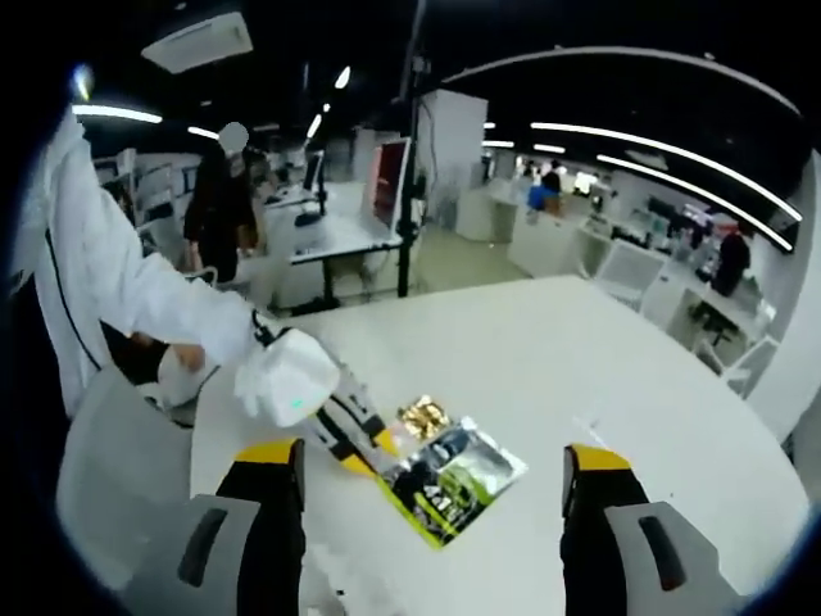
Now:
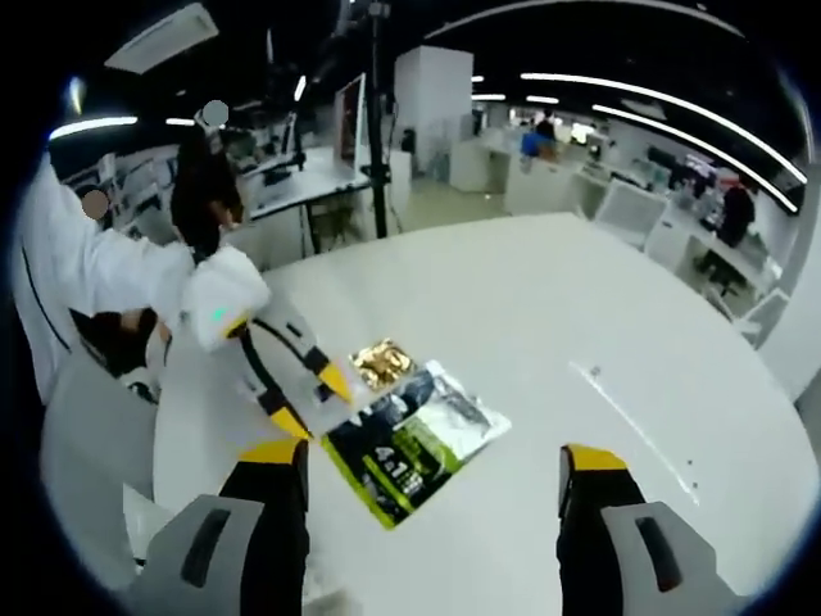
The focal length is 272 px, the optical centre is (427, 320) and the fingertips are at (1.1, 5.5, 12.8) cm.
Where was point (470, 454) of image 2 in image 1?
[499, 490]
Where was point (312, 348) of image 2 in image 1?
[371, 416]
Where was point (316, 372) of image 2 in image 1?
[372, 434]
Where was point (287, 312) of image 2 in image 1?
[350, 385]
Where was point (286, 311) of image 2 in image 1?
[349, 384]
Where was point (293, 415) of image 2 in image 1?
[361, 460]
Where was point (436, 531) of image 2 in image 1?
[475, 552]
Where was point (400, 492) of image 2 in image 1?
[446, 520]
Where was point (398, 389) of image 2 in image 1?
[439, 440]
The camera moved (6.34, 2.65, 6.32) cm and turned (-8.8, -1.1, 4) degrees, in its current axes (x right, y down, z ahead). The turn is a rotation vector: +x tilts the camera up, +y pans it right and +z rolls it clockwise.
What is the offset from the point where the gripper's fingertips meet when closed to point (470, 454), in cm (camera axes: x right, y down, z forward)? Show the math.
In image 1: (499, 490)
Lens distortion: too large to triangulate
Estimated depth ≈ 23.5 cm
Right of the camera ≈ 4.1 cm
Down from the camera ≈ 12.8 cm
Offset = (right, down, depth) - fingertips = (4.1, 12.8, 23.5) - (1.1, 5.5, 12.8) = (3.0, 7.3, 10.7) cm
Would closing now pinch that exact spot? no
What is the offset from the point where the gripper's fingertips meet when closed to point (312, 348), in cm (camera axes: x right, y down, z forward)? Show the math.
In image 1: (371, 416)
Lens distortion: too large to triangulate
Estimated depth ≈ 23.7 cm
Right of the camera ≈ -10.7 cm
Down from the camera ≈ 2.6 cm
Offset = (right, down, depth) - fingertips = (-10.7, 2.6, 23.7) - (1.1, 5.5, 12.8) = (-11.8, -2.9, 10.9) cm
Would closing now pinch that exact spot? no
